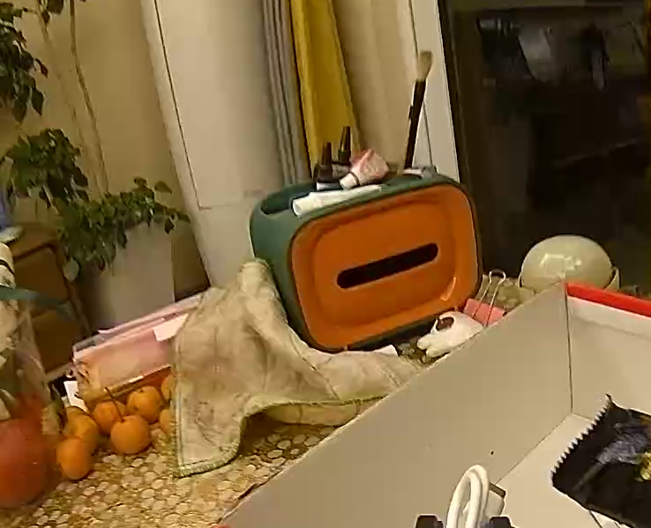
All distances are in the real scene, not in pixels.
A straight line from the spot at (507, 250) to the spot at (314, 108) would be 0.80 m long.
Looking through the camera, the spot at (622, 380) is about 0.40 m away.
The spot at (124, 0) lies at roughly 1.72 m from the camera.
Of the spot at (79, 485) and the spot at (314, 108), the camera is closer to the spot at (79, 485).
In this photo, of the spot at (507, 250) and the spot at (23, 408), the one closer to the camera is the spot at (23, 408).
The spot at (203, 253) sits 1.85 m from the camera.
